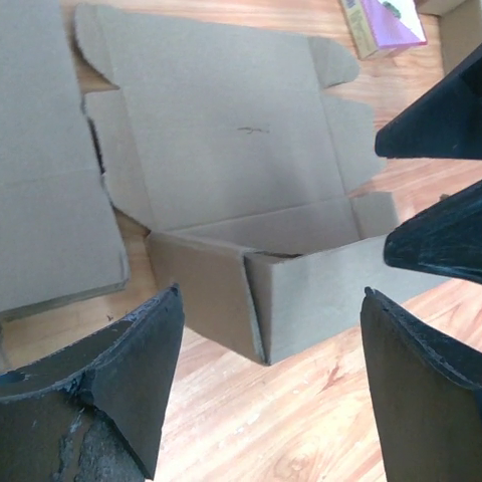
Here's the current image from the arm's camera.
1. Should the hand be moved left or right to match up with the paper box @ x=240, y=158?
Left, I think.
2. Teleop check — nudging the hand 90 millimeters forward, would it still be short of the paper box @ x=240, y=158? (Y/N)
Y
